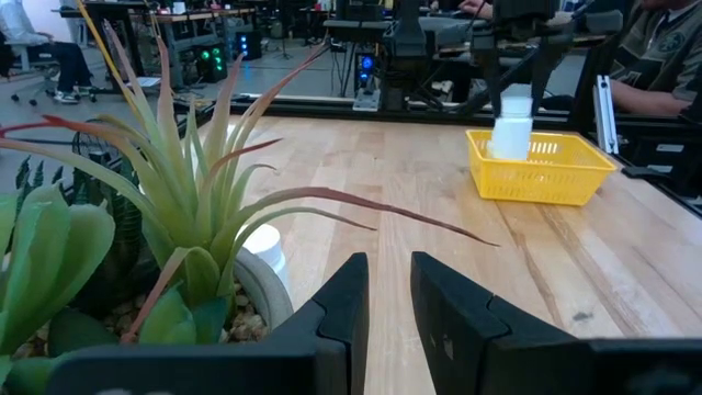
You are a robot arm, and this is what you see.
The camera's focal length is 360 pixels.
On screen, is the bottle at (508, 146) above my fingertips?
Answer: yes
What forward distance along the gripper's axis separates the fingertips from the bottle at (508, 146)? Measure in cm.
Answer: approximately 33.8 centimetres
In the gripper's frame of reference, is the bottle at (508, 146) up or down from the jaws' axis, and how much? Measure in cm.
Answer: 3.0 centimetres down
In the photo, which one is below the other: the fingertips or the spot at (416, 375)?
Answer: the spot at (416, 375)
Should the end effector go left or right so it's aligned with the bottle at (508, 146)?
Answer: right
